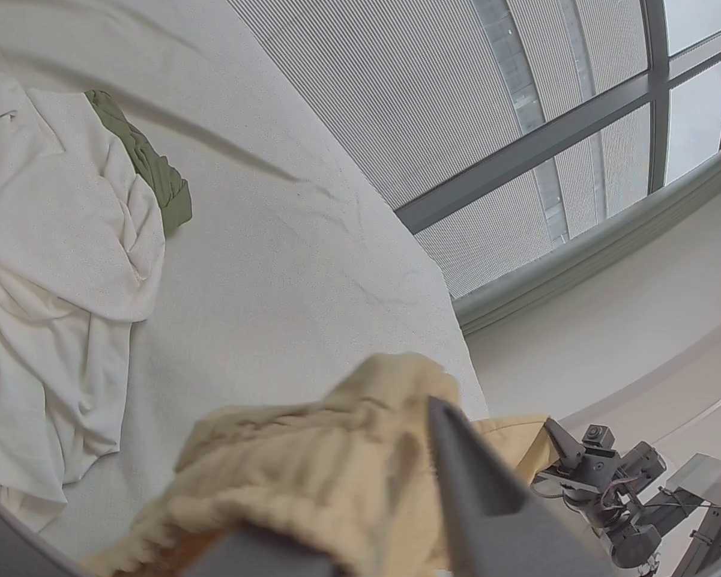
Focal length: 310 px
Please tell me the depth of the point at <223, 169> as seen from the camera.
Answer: about 0.411 m
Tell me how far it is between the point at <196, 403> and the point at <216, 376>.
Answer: about 0.036 m
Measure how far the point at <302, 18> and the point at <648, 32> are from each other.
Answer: about 1.657 m
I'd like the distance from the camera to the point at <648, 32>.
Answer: about 0.797 m
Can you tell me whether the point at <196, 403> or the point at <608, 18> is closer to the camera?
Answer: the point at <196, 403>
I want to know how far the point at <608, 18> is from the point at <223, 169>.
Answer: about 1.690 m
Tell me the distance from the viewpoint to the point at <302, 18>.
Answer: about 0.819 m
